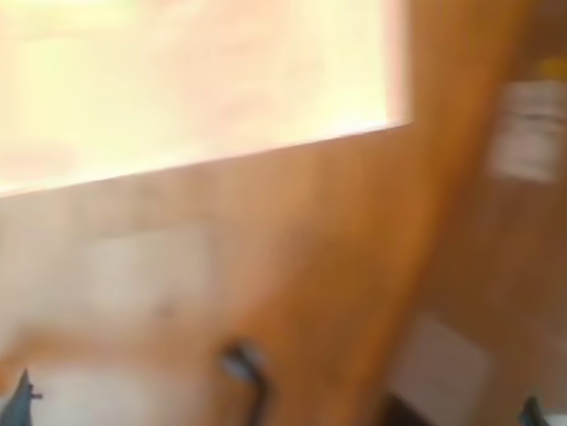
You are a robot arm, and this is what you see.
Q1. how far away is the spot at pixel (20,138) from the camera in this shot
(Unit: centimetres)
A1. Its depth is about 25.4 cm.

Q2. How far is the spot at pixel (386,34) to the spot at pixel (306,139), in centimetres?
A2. Around 4.5 cm.

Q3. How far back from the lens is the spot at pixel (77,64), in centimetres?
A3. About 25.3 cm from the camera.

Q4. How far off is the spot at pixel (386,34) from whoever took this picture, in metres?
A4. Approximately 0.298 m.

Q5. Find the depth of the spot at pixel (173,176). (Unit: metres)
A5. Roughly 0.283 m from the viewpoint.

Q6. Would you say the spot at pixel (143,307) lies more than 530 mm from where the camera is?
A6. no

